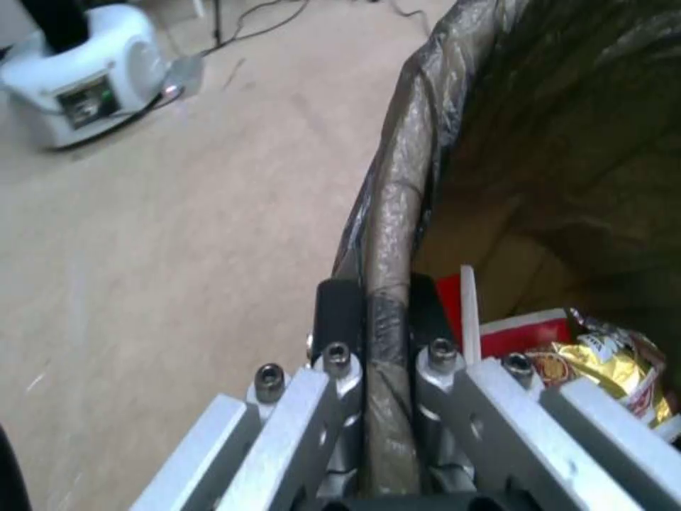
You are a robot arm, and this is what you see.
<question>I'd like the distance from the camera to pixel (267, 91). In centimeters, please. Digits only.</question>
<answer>126.9</answer>
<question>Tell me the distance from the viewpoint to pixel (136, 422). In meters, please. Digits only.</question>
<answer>0.605</answer>
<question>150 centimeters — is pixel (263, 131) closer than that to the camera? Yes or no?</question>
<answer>Yes</answer>
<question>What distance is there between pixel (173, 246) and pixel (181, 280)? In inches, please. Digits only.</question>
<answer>4.1</answer>
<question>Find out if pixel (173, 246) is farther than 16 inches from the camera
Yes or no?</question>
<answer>Yes</answer>
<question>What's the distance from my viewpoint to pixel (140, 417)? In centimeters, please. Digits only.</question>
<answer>61.0</answer>
